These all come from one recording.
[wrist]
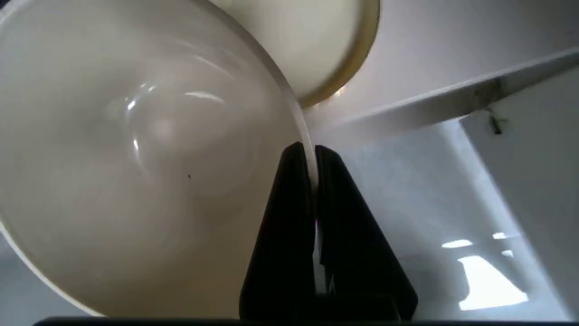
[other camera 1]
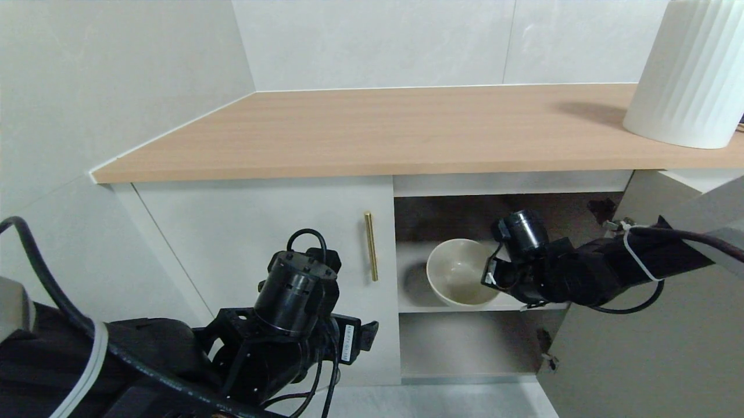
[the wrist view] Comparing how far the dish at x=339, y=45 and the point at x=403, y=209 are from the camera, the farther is the point at x=403, y=209.
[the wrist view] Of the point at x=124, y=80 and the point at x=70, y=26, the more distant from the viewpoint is the point at x=124, y=80.
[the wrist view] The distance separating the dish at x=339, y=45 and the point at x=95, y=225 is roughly 19.1 centimeters.
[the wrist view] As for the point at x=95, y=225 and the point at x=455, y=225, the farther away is the point at x=455, y=225.
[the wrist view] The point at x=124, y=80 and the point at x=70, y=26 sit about 3.5 centimeters from each other.
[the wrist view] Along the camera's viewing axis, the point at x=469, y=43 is 18.9 centimeters out.
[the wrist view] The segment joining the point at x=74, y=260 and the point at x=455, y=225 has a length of 59.5 centimeters.
